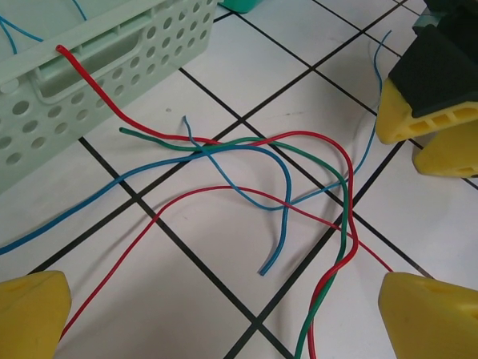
Question: In a selfie-style mirrored version of this photo, is the white basket located at (30, 106) on the right side?
Answer: Yes

Question: With 12 o'clock as straight ahead, which is closer to the direction of the white basket located at (30, 106) for a viewer at the camera looking where it looks: 9 o'clock or 3 o'clock?
Answer: 9 o'clock

